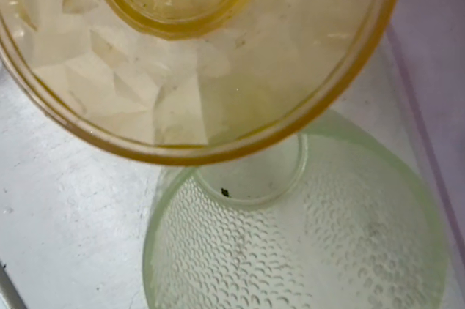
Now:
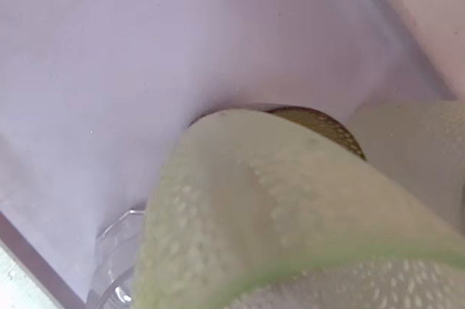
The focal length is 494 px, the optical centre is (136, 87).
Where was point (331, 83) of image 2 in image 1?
out of view
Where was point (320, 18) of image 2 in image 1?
out of view
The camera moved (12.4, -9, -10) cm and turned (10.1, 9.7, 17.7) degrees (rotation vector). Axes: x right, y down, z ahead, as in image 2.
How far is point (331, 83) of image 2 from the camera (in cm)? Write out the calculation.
Same point in image 1: out of view, so can't triangulate
Depth by eye ≈ 31.8 cm
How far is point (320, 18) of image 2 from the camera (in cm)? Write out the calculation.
Same point in image 1: out of view, so can't triangulate
Depth by eye ≈ 31.3 cm
